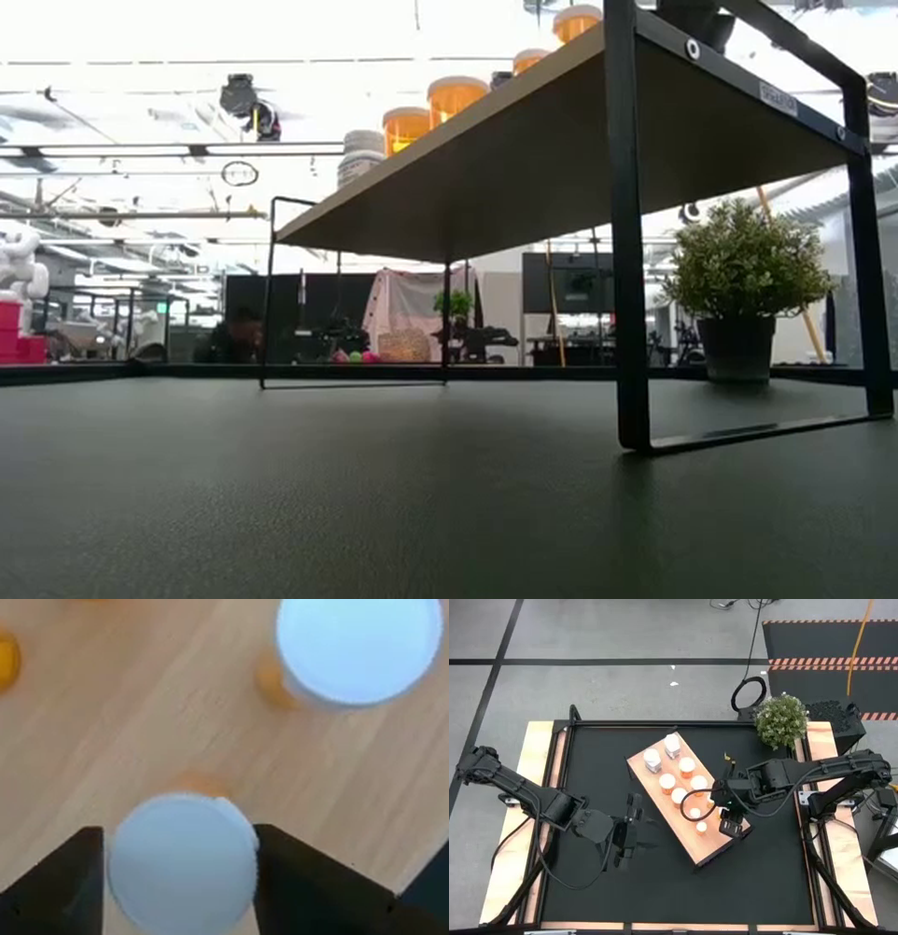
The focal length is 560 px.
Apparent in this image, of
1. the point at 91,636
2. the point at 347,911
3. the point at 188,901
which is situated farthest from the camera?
the point at 91,636

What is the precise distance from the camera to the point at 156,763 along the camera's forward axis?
0.16 metres

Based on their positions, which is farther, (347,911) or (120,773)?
(120,773)

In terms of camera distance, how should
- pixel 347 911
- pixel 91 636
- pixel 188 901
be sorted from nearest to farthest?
pixel 347 911, pixel 188 901, pixel 91 636

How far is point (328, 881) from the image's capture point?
83 millimetres

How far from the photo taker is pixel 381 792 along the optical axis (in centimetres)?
15.9

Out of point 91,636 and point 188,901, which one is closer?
point 188,901

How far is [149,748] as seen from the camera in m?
0.16

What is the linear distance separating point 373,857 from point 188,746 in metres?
0.06

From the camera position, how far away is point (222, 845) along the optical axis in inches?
3.78

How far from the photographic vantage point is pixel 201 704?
0.514 feet

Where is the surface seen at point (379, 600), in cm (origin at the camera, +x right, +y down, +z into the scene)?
(2.5, -2.8, 9.7)

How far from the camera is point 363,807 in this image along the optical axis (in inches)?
6.27

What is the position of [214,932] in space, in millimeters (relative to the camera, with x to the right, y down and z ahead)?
(-2, 28, 96)

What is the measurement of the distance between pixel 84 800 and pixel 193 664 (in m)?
0.05

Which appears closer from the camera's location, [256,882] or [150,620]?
[256,882]

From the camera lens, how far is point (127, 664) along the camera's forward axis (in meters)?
0.15

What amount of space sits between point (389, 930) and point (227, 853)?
0.03m

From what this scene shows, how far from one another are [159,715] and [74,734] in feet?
0.08

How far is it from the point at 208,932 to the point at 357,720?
0.08 meters

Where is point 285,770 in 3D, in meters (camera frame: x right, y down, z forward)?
(0.016, 0.001, 0.158)

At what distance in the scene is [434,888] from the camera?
28.3 centimetres
